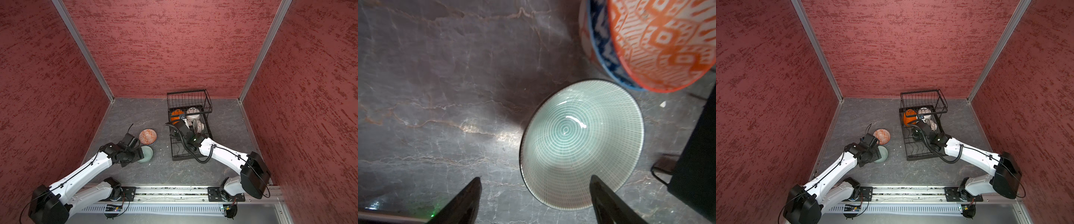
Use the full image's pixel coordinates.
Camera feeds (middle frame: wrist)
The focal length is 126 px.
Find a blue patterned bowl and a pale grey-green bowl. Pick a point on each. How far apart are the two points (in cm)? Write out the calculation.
Blue patterned bowl: pixel (600, 44), depth ≈ 8.4 cm
Pale grey-green bowl: pixel (581, 143), depth ≈ 15.4 cm
Offset in the image plane ≈ 7.9 cm
Depth offset = 15.4 − 8.4 = 7.0 cm
Total distance = √(offset in the image plane² + depth offset²) = √(7.9² + 7.0²) = 10.6 cm
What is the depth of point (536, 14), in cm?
12.8
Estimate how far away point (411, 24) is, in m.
0.114
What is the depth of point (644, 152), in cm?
19.7
